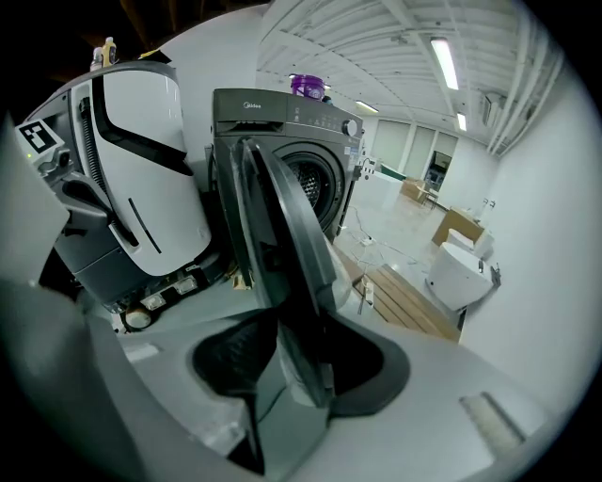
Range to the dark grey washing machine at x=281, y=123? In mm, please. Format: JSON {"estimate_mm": 345}
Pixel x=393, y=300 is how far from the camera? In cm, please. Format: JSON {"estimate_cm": 87.5}
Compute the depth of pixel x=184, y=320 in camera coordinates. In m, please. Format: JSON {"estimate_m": 0.532}
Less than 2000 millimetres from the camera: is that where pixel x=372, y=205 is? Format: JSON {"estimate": false}
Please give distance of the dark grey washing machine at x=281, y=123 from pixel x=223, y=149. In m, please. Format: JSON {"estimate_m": 0.182}
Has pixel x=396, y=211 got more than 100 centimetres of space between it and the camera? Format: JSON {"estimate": true}
